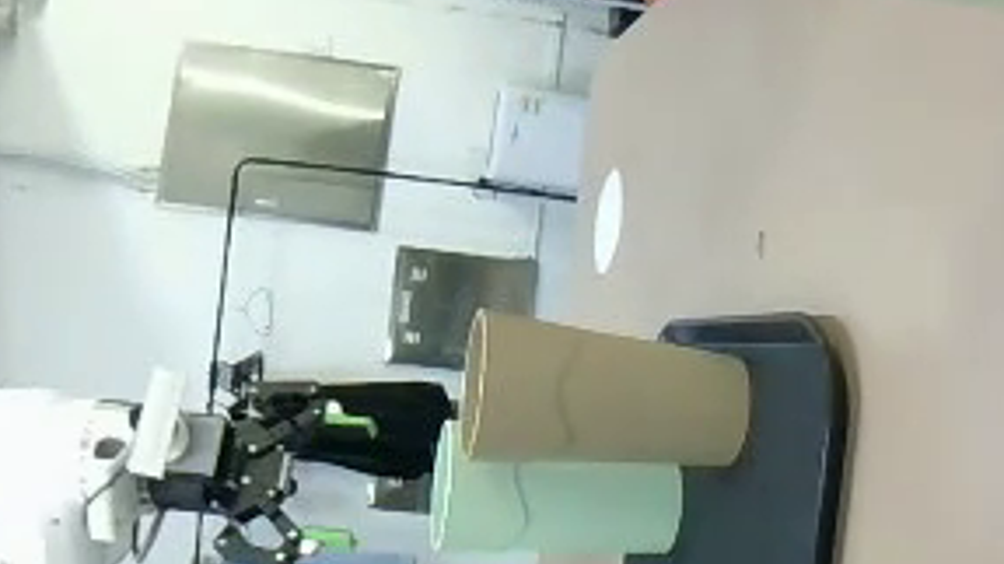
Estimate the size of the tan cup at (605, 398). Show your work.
True size: about 16.0 cm
Endpoints: (468, 385), (747, 413)
Apparent size = sqrt((747 - 468)^2 + (413 - 385)^2) = 280 px
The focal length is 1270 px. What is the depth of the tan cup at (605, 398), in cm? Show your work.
Distance = focal length * true size / apparent size = 1270 * 16.0 / 280 = 72.6 cm
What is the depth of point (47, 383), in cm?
425.1
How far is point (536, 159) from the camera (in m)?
4.58
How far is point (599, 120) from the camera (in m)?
1.25
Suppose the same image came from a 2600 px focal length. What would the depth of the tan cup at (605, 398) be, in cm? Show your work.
Distance = focal length * true size / apparent size = 2600 * 16.0 / 280 = 148.6 cm
